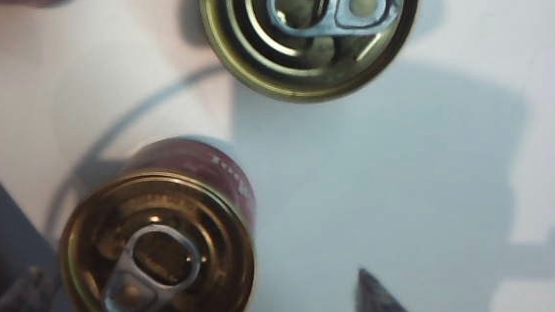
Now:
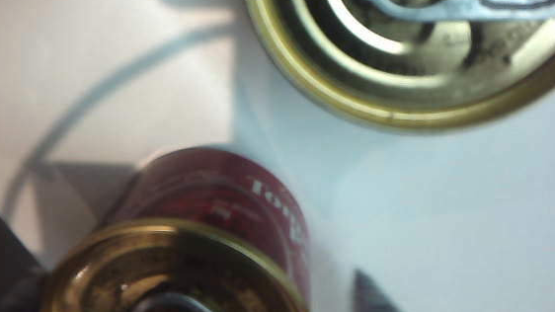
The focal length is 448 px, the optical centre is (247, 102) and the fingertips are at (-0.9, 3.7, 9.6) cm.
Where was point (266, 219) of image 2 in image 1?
[221, 176]
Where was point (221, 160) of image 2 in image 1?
[192, 143]
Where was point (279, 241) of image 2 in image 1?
[231, 188]
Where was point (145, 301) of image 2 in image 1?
[138, 232]
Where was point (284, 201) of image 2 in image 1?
[236, 171]
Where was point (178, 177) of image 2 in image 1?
[162, 151]
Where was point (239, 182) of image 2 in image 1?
[203, 155]
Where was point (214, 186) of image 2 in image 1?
[186, 155]
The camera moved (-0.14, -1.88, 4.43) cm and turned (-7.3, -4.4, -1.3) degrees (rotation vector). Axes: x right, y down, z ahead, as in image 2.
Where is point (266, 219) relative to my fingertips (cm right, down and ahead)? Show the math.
Same point in image 1: (221, 176)
Lens distortion: small
Without the rotation = (221, 176) rotated by (7.3, 4.4, 1.3) degrees = (255, 118)
Parallax in y = 118 - 219 = -101 px
Pixels from centre = 118 - 102 = 16 px
Depth = (focal length * move down - pixels from centre * move ahead) / parallax = (448 * (-1.88) - 16 * 4.43) / (-101) = (-842.24 - 70.88) / (-101) = -913.12 / (-101) = 9.0 cm
Right of the camera = (x - centre x) * depth / focal length = (266 - 247) * 9.0 / 448 = 0.4 cm
Down from the camera = (y - centre y) * depth / focal length = (219 - 102) * 9.0 / 448 = 2.4 cm
From the fingertips = (right, down, depth) - fingertips = (0.4, 2.4, 9.0) - (-0.9, 3.7, 9.6) = (1.3, -1.3, -0.6) cm
Between the fingers? maybe
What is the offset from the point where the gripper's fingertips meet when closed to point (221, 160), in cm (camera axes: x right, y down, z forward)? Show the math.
Same point in image 1: (192, 143)
Lens distortion: small
Without the rotation = (192, 143) rotated by (7.3, 4.4, 1.3) degrees = (227, 85)
Parallax in y = 85 - 160 = -75 px
Pixels from centre = 85 - 102 = -17 px
Depth = (focal length * move down - pixels from centre * move ahead) / parallax = (448 * (-1.88) - (-17) * 4.43) / (-75) = (-842.24 - (-75.31)) / (-75) = -766.93 / (-75) = 10.2 cm
Right of the camera = (x - centre x) * depth / focal length = (221 - 247) * 10.2 / 448 = -0.6 cm
Down from the camera = (y - centre y) * depth / focal length = (160 - 102) * 10.2 / 448 = 1.3 cm
From the fingertips = (right, down, depth) - fingertips = (-0.6, 1.3, 10.2) - (-0.9, 3.7, 9.6) = (0.3, -2.4, 0.6) cm
Between the fingers? no
